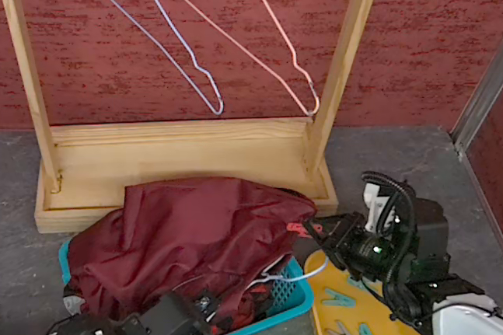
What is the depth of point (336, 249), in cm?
78.3
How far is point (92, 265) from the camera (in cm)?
80.9
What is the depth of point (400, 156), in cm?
120.2
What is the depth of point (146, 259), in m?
0.827
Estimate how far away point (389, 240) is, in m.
0.721
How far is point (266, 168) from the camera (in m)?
1.168
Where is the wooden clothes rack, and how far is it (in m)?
(76, 165), 1.179 m
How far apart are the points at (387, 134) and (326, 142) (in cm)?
27.1
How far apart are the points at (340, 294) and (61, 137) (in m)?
0.639
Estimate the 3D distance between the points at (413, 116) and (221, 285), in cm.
69.1
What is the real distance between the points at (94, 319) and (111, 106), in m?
0.699
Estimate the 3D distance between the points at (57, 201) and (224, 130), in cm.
37.6
